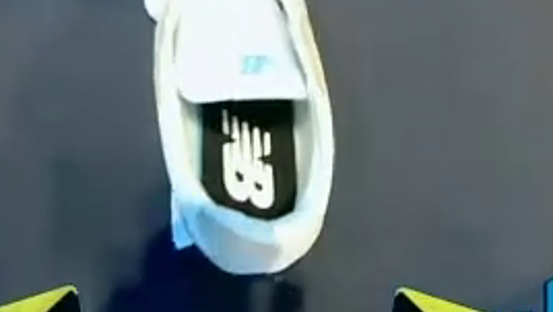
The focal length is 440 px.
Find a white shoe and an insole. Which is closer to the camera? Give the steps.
White shoe: pixel (238, 73), depth ≈ 21.1 cm
Insole: pixel (246, 166), depth ≈ 25.9 cm
Compare the depths: 21.1 < 25.9
Answer: white shoe
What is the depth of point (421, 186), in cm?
30.6
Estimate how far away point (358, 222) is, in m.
0.297
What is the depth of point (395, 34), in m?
0.326
